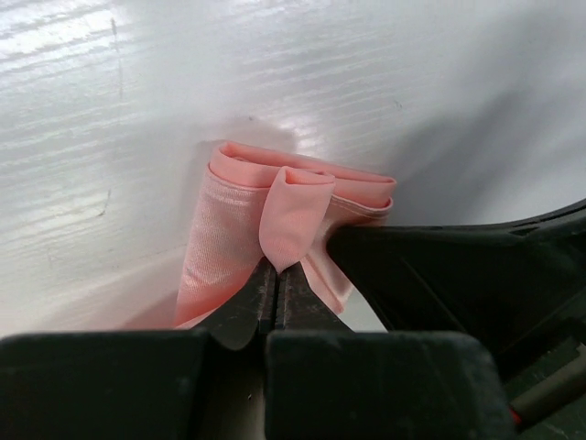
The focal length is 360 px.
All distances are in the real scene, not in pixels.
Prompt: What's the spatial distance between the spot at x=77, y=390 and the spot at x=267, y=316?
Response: 57 mm.

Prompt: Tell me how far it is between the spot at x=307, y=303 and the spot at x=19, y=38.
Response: 113 mm.

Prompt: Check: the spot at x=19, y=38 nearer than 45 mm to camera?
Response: No.

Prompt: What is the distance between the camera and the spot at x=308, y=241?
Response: 133 mm.

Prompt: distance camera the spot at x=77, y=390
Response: 31 mm.

